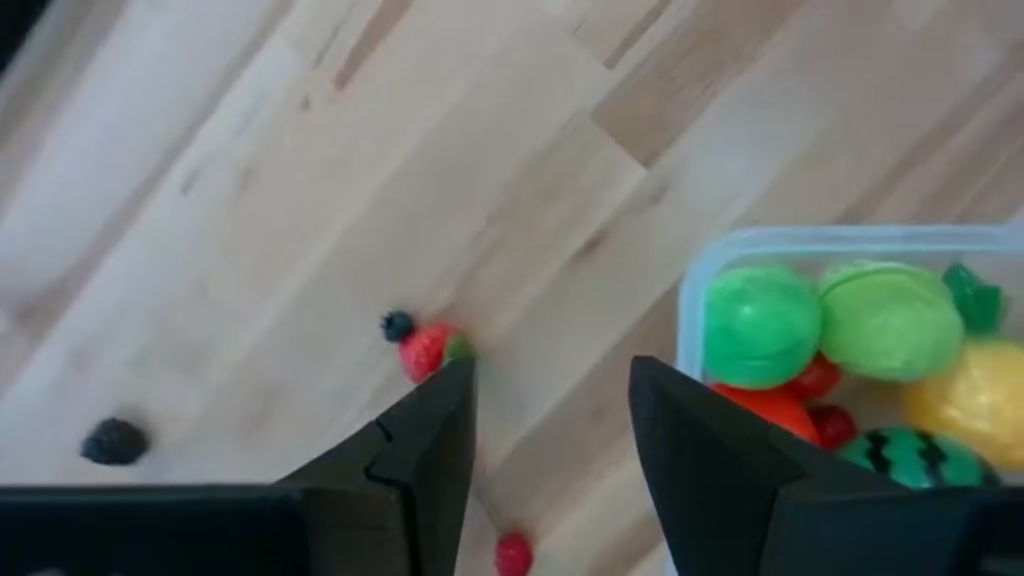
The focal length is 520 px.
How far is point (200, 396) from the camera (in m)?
0.284
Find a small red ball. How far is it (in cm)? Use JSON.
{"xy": [514, 552], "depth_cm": 25.8}
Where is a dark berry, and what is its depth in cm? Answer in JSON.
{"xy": [116, 445], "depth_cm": 26.8}
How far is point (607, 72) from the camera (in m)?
0.241
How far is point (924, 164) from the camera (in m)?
0.232
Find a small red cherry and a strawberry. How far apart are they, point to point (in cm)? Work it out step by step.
Small red cherry: pixel (816, 381), depth: about 21.6 cm
Strawberry: pixel (432, 344), depth: about 24.1 cm
Gap across the image: about 16.5 cm
Depth gap = 24.1 - 21.6 = 2.5 cm
Distance = sqrt(gap across the image^2 + depth gap^2) = sqrt(16.5^2 + 2.5^2) = 16.7 cm
